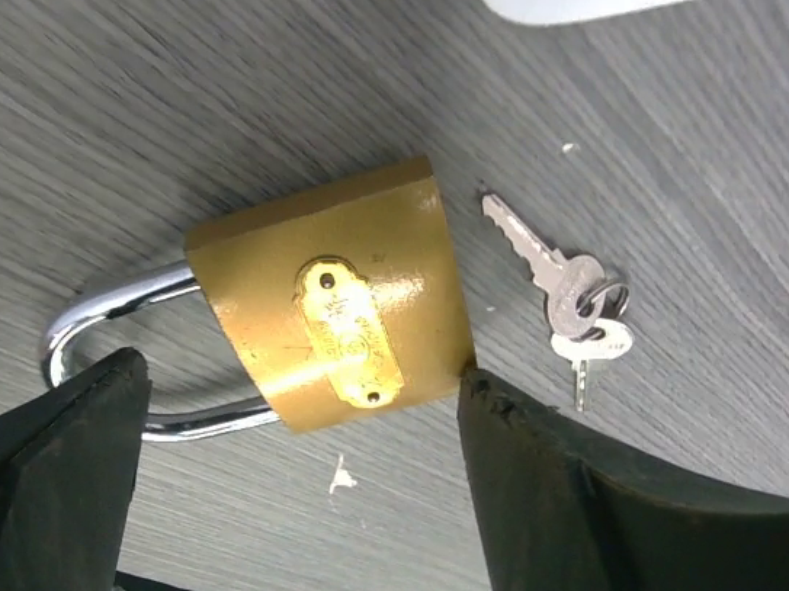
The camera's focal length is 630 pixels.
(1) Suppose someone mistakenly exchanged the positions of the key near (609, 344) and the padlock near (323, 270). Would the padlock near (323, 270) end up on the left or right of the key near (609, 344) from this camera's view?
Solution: right
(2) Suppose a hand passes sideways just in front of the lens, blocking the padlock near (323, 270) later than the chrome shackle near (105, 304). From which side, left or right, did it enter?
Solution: left
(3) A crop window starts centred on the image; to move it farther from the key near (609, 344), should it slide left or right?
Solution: left
